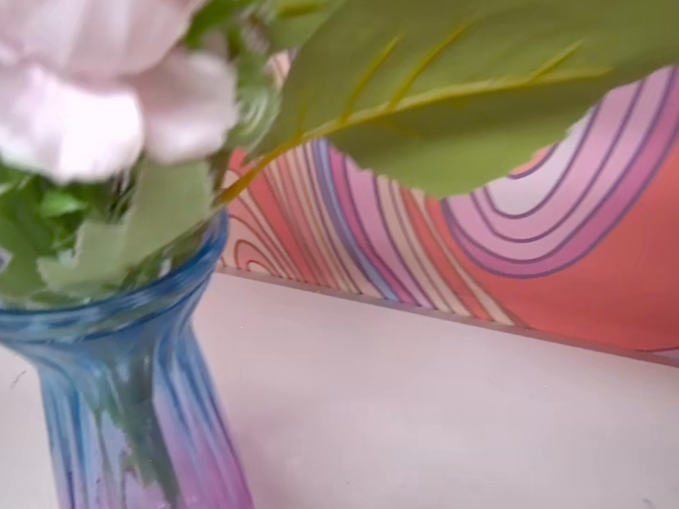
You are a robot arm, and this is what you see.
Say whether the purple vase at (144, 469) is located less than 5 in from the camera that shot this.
Nope.
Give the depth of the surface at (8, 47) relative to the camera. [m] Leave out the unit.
0.071
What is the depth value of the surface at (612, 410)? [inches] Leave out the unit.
16.0
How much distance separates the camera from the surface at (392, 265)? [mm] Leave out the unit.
527
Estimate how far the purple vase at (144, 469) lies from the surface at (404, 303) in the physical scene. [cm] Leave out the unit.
38.8
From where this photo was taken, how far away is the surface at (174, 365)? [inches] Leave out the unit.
7.0
